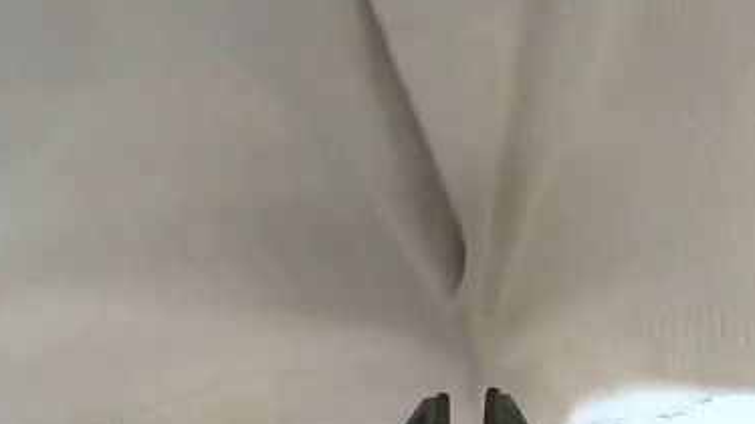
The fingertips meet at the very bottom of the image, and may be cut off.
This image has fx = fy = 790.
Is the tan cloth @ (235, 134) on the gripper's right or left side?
left
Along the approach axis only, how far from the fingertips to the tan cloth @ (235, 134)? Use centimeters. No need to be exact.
5
